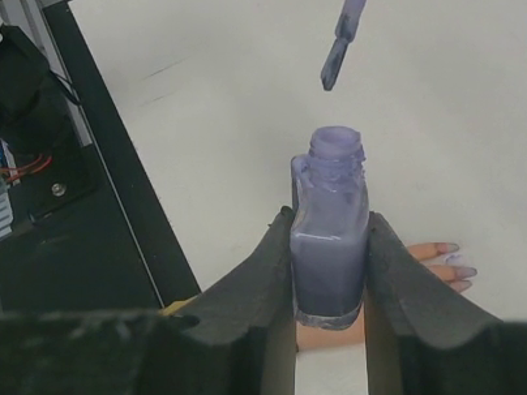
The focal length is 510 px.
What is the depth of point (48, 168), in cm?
54.0
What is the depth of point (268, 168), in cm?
53.1
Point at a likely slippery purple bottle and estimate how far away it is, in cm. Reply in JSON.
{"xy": [329, 234], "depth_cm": 11.8}
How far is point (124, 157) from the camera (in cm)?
55.6
